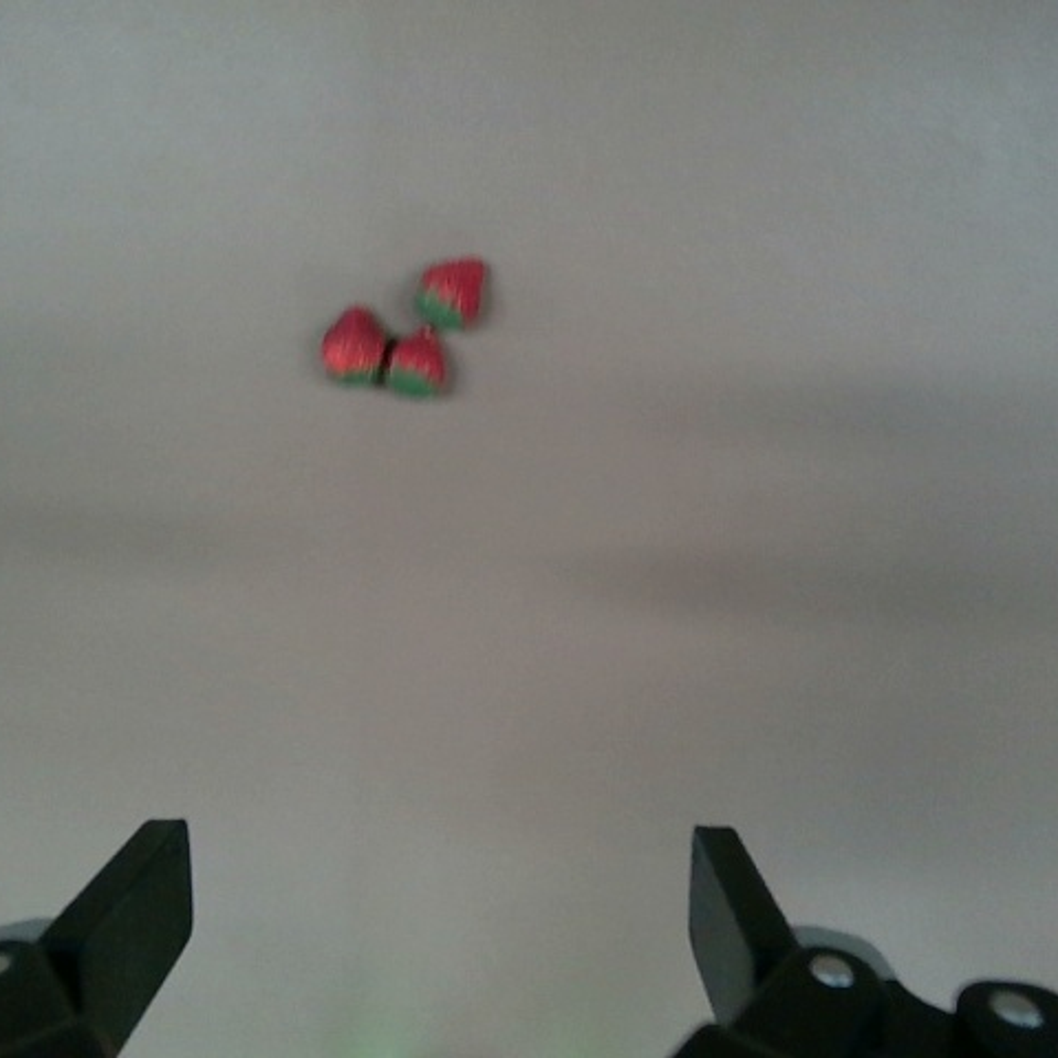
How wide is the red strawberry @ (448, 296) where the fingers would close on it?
2.9cm
